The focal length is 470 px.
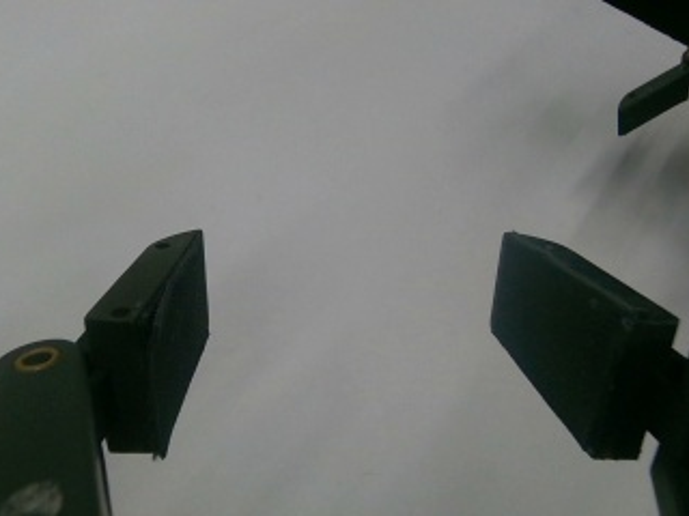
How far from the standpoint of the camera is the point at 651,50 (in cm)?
40.9

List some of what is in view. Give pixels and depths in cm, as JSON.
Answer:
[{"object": "bare table", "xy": [332, 130], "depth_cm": 27.3}]

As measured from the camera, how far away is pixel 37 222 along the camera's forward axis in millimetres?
198

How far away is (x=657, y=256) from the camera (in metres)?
0.287

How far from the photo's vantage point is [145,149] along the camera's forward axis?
232 millimetres

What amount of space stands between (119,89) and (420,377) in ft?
0.718

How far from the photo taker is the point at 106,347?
66mm

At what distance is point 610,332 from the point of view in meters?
0.075

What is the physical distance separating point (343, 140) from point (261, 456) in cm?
17.5

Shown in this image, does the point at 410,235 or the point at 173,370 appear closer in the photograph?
the point at 173,370

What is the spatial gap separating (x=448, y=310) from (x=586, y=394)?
0.494 feet

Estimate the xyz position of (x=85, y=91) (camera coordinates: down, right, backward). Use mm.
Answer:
(-91, -141, -242)

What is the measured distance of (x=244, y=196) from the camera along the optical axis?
23.3cm

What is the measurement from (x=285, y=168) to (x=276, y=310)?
8.3cm

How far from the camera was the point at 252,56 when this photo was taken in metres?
0.289

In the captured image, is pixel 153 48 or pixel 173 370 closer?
pixel 173 370

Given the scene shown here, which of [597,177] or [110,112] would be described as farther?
[597,177]

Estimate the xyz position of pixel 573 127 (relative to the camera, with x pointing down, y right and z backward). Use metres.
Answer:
(-0.089, 0.155, -0.331)
